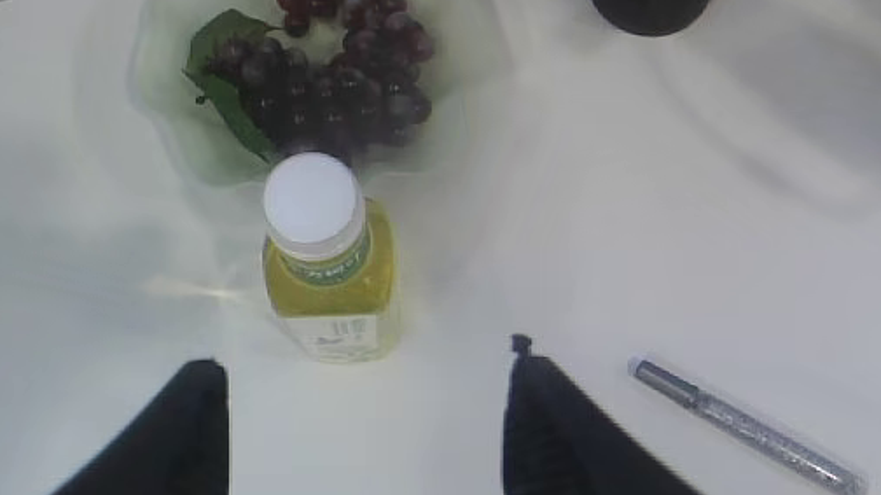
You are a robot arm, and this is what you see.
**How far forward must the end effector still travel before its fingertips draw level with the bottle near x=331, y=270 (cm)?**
Close to 22.3 cm.

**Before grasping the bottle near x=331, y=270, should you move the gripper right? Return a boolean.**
False

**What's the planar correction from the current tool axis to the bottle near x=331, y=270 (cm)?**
Move 1.1 cm left and 8.5 cm down.

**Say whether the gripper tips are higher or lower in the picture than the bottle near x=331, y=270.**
The gripper tips are lower in the picture.

